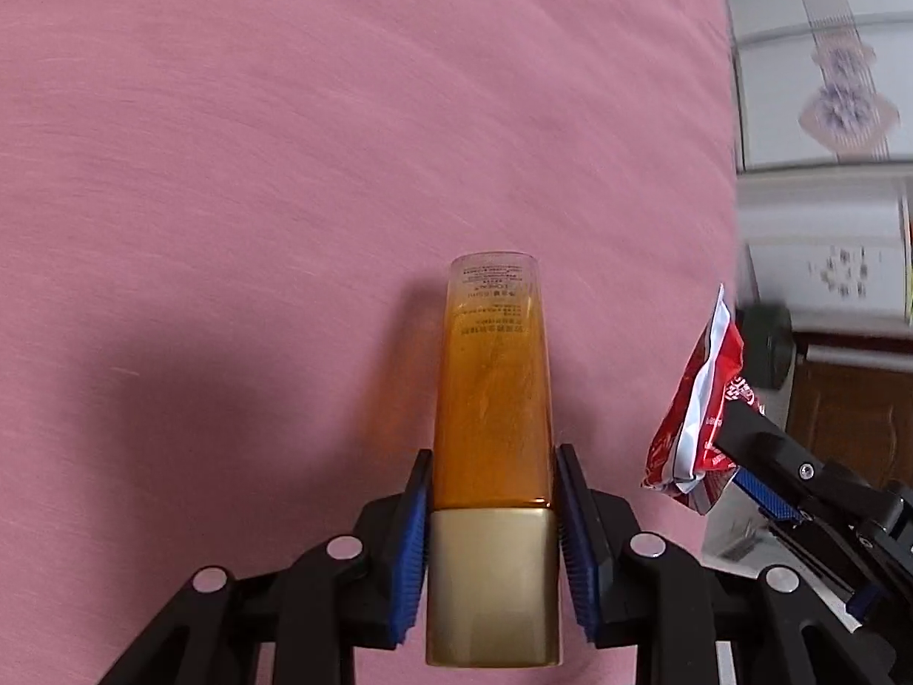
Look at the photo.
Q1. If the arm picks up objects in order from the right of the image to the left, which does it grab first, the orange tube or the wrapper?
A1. The wrapper

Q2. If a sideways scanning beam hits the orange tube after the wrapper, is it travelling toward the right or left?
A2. Left

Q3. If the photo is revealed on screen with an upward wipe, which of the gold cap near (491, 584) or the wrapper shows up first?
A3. The gold cap

